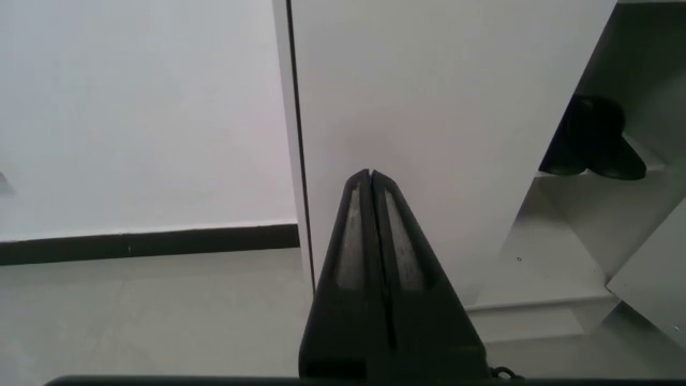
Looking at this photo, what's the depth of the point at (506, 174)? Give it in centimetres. 37.1 centimeters
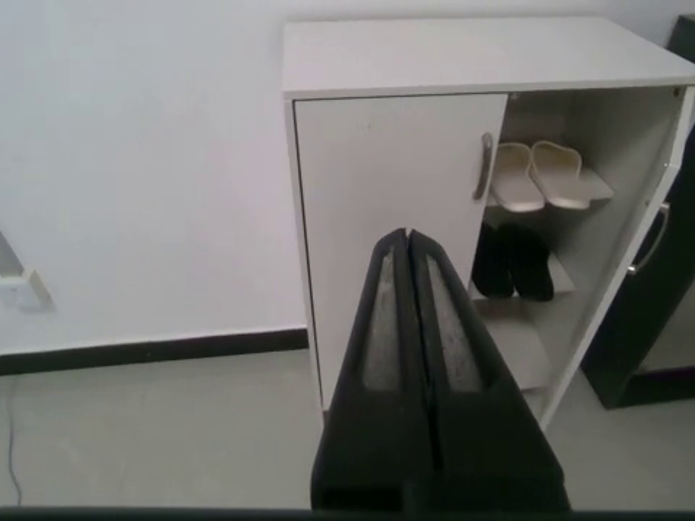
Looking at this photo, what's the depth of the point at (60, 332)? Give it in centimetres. 113.0 centimeters
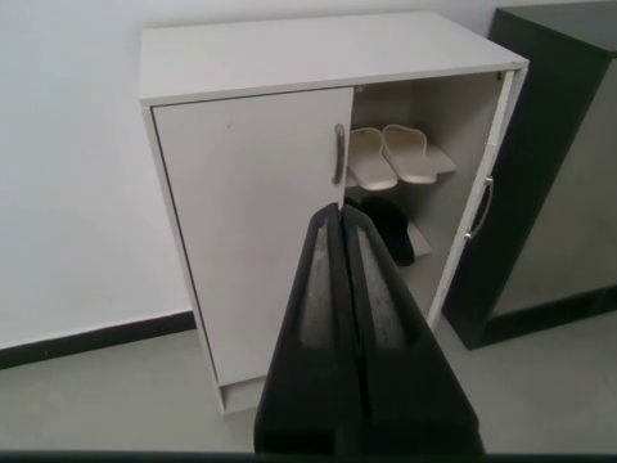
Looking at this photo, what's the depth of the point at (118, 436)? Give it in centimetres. 97.1 centimeters
